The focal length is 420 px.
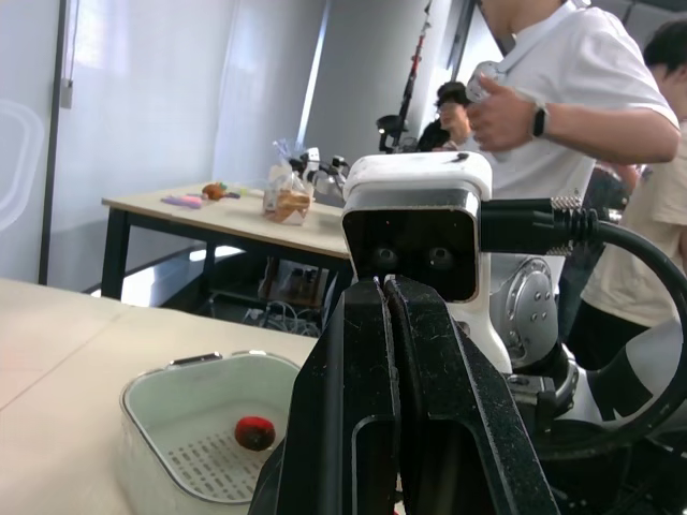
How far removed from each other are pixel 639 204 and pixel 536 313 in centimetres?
95.4

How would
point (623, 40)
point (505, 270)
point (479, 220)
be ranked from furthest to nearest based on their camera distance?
point (623, 40)
point (505, 270)
point (479, 220)

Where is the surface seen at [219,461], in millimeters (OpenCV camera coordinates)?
(-100, 161, 333)

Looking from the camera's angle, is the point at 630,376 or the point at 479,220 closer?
the point at 479,220

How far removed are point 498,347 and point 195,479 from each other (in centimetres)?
26.7

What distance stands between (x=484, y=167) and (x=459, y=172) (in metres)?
0.012

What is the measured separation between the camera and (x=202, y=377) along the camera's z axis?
0.364 m

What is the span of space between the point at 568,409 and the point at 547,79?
804 millimetres

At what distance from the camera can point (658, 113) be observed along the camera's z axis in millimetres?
747

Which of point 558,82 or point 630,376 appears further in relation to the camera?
point 558,82

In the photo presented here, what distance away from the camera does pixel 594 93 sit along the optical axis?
2.665 feet

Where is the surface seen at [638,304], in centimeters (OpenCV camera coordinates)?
(68.2, 10.5, 97.4)

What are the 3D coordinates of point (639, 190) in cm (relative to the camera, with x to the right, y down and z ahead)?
(69.2, -16.3, 98.3)

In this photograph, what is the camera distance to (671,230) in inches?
36.48

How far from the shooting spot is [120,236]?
3.731 ft

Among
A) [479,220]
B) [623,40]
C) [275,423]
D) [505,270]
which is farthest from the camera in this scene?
[623,40]

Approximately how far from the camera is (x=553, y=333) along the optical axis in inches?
9.84

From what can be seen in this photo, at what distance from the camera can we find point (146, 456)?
0.263m

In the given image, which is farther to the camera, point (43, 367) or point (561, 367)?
point (43, 367)

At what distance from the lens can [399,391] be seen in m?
0.063

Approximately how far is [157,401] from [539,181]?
80.5 cm

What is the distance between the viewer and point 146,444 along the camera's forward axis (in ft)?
0.860

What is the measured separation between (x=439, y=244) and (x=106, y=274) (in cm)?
124.4
